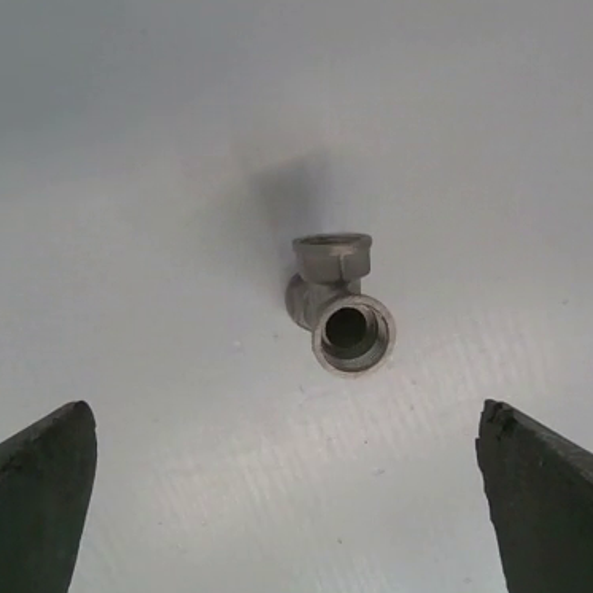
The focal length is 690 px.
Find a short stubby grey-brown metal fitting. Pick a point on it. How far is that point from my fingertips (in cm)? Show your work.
Where the fingertips would meet: pixel (287, 418), depth ≈ 14.9 cm
Short stubby grey-brown metal fitting: pixel (344, 318), depth ≈ 21.9 cm
Forward = object depth - fingertip depth = 21.9 - 14.9 = 7.0 cm
Right of the fingertips ≈ 1.7 cm
Down from the fingertips ≈ -2.3 cm
Straight-line distance = sqrt(forward^2 + right^2 + down^2) = sqrt(7.0^2 + 1.7^2 + (-2.3)^2) = 7.6 cm
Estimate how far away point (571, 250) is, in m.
0.269
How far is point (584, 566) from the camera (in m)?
0.096
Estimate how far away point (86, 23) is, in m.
0.217
